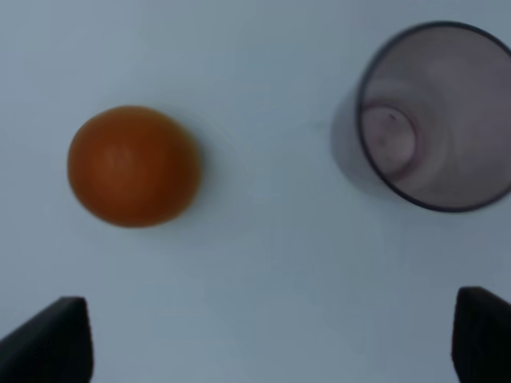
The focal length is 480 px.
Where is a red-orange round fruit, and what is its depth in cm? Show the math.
Pixel: (133, 161)
Endpoints: (68, 166), (200, 166)
Span in the image = 200 - 68 = 132 px
True span ~ 6.5 cm
Distance = focal length * true span / span in the image = 480 * 6.5 / 132 = 23.6 cm
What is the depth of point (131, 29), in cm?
28.1
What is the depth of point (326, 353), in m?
0.301
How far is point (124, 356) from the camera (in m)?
0.290
